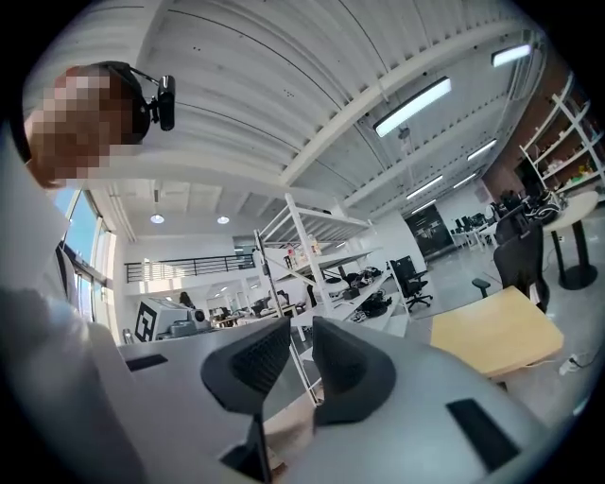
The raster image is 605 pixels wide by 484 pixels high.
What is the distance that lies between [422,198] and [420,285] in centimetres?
359.6

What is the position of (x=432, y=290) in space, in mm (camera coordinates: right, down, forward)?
(3490, 1195, 2975)

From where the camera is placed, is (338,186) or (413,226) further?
(413,226)

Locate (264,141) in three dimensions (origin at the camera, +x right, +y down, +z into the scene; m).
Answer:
(-0.453, -1.249, 1.458)

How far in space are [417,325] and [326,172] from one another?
3003 mm

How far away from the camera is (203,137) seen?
3.696 ft

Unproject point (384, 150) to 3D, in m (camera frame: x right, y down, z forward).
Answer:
(1.448, -1.688, 2.061)

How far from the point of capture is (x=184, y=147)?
1.116 meters

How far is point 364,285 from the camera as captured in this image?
1.666m

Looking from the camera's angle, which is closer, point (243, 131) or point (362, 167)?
point (243, 131)

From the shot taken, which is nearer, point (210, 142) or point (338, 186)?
point (210, 142)

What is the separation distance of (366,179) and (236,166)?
8.335 ft

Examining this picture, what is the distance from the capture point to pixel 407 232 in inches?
176.83

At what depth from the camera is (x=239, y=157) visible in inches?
60.94

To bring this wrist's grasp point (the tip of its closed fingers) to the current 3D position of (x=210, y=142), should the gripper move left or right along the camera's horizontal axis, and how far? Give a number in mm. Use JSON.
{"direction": "left", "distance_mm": 999}

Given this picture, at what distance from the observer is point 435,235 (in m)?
4.132

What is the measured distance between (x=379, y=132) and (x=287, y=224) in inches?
60.06

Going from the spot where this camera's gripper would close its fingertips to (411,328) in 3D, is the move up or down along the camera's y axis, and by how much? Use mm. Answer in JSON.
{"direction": "down", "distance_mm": 1284}

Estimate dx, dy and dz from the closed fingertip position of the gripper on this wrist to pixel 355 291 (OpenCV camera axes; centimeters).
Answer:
(51.5, 37.9, 117.5)

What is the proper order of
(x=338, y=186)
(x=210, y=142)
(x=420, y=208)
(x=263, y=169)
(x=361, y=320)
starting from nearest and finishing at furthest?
(x=210, y=142) < (x=361, y=320) < (x=263, y=169) < (x=338, y=186) < (x=420, y=208)

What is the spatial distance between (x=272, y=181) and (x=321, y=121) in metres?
1.005

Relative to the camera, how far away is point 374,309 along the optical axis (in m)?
1.665

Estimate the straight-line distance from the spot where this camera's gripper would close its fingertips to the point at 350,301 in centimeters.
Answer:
122.2

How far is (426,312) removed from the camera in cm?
206.5

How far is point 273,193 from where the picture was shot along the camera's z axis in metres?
2.053

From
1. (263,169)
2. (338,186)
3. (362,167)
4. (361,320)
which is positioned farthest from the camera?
(338,186)

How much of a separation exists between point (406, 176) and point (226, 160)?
3.914 m
